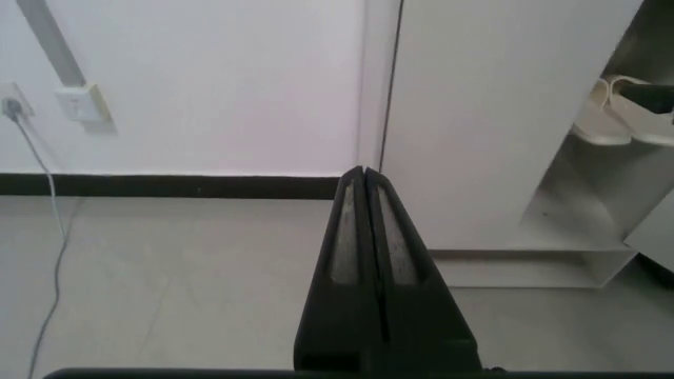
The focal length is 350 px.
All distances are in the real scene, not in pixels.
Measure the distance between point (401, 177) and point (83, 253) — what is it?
0.670 m

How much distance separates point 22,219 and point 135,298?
14.37 inches

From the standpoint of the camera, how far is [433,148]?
431mm

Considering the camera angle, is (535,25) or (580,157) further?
(580,157)

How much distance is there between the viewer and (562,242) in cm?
59.1

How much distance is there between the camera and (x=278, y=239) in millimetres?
735

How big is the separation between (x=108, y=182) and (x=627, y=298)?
1125mm

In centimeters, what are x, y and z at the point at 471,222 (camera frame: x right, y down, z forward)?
(21.4, 4.6, 53.0)

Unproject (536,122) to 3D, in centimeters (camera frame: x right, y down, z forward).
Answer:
(24.5, -8.5, 40.9)

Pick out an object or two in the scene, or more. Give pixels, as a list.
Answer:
- cream slippers [621, 106]

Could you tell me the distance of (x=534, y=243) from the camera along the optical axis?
0.587 meters

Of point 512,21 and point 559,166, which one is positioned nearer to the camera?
point 512,21

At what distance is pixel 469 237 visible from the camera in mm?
555

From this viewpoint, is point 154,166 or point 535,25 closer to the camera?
point 535,25

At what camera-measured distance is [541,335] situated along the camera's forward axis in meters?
0.616

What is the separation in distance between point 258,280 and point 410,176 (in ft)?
1.247

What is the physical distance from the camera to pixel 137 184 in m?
0.774

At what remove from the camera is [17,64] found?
60.8cm
